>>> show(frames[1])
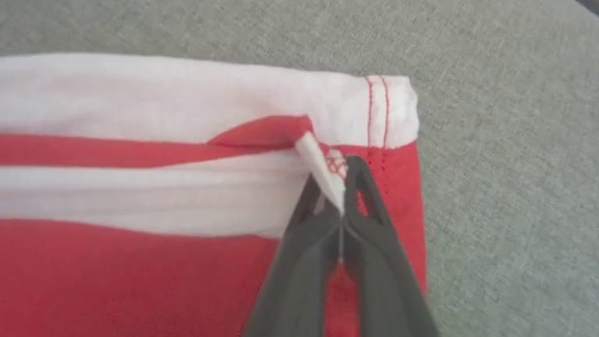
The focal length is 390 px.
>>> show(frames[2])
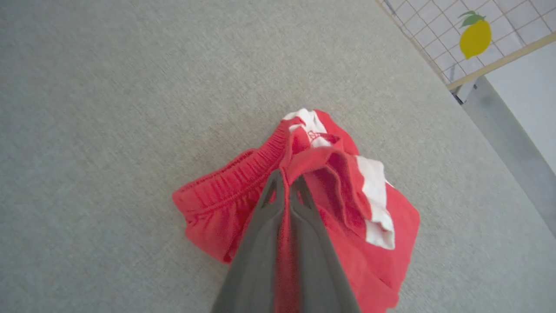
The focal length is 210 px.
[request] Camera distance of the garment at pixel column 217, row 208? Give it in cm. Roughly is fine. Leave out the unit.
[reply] 13
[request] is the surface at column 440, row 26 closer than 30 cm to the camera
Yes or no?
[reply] no
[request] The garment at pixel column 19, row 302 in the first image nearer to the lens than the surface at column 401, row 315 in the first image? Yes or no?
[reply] no
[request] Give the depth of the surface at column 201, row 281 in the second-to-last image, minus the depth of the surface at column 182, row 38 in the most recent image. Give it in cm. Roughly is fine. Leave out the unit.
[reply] -6
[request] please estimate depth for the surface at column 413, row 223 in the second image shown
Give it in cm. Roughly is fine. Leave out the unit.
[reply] 14
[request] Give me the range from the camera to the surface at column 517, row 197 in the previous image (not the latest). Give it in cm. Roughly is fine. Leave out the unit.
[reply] 13
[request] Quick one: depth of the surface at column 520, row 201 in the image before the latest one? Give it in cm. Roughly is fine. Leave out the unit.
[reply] 13
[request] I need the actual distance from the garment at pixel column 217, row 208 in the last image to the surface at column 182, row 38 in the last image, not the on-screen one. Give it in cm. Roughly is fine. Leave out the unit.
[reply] 14
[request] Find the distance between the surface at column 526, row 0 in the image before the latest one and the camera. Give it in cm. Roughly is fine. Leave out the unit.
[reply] 15
